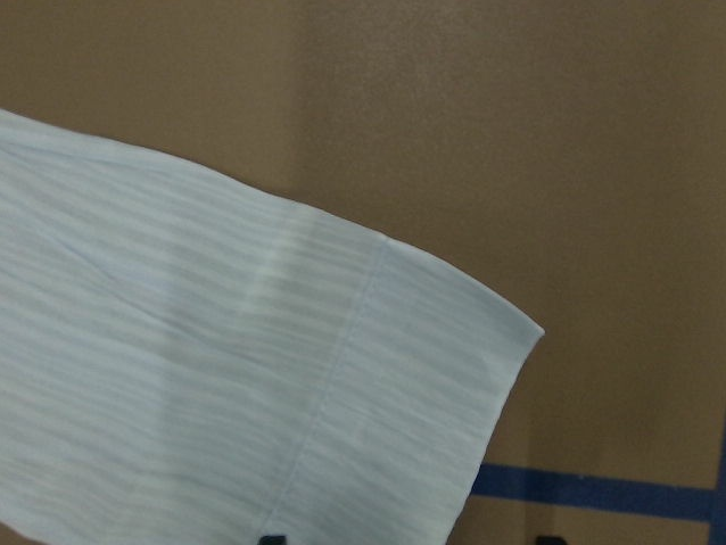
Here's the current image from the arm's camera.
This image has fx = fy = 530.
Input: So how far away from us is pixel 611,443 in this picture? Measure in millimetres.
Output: about 152 millimetres
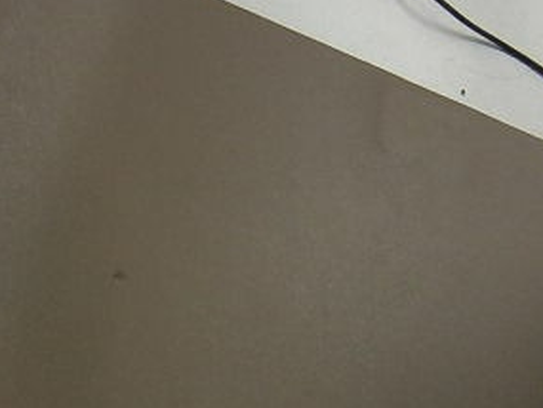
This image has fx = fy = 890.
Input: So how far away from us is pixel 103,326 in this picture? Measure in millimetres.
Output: about 264 millimetres
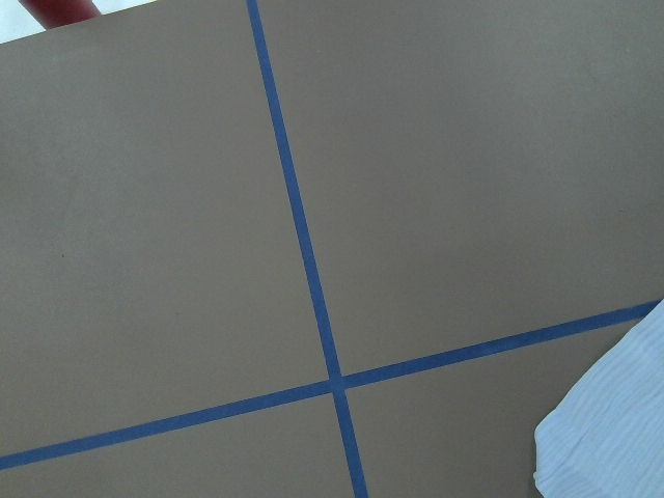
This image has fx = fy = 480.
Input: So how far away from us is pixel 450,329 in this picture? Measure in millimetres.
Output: about 379 millimetres
